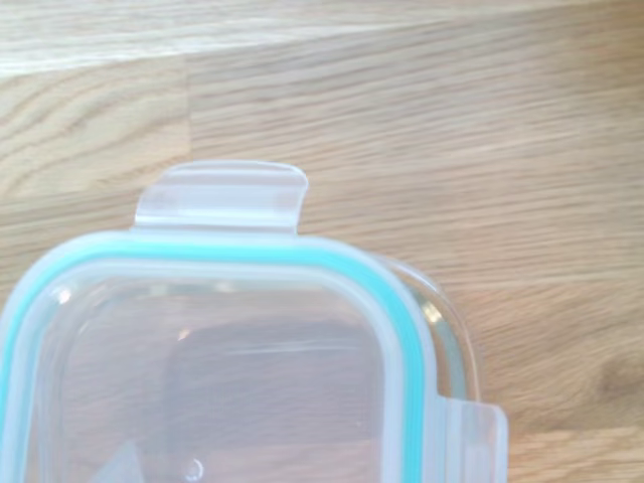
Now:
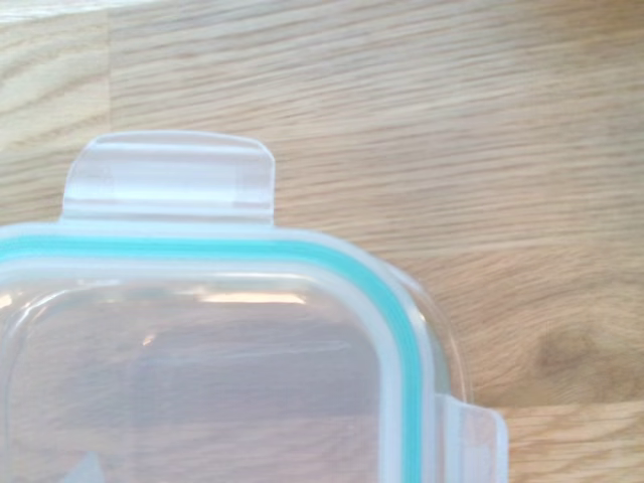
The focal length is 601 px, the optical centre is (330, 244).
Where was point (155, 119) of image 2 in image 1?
[233, 159]
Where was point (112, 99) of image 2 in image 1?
[192, 140]
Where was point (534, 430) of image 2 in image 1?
[597, 451]
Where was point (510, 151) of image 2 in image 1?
[571, 190]
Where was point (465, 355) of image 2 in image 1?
[531, 382]
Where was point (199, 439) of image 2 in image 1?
[280, 460]
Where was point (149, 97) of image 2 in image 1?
[227, 138]
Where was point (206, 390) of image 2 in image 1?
[286, 415]
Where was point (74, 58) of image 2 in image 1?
[155, 101]
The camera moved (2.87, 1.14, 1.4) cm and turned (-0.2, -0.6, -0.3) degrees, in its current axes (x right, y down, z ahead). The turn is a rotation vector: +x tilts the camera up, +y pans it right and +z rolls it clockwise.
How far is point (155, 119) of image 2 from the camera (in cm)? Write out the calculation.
Match in image 1: (233, 159)
Lens distortion: small
Without the rotation = (233, 159) rotated by (0.2, 0.6, 0.3) degrees = (240, 157)
Parallax in x = 240 − 155 = 85 px
Pixels from centre = 240 − 330 = -90 px
Depth = (focal length × move right − pixels from centre × move ahead) ÷ parallax = (601 × 2.87 − (-90) × 1.4) ÷ 85 = (1724.87 − (-126)) ÷ 85 = 1850.87 ÷ 85 = 21.8 cm
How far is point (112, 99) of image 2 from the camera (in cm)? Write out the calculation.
Match in image 1: (192, 140)
Lens distortion: small
Without the rotation = (192, 140) rotated by (0.2, 0.6, 0.3) degrees = (199, 137)
Parallax in x = 199 − 112 = 87 px
Pixels from centre = 199 − 330 = -131 px
Depth = (focal length × move right − pixels from centre × move ahead) ÷ parallax = (601 × 2.87 − (-131) × 1.4) ÷ 87 = (1724.87 − (-183.4)) ÷ 87 = 1908.27 ÷ 87 = 21.9 cm
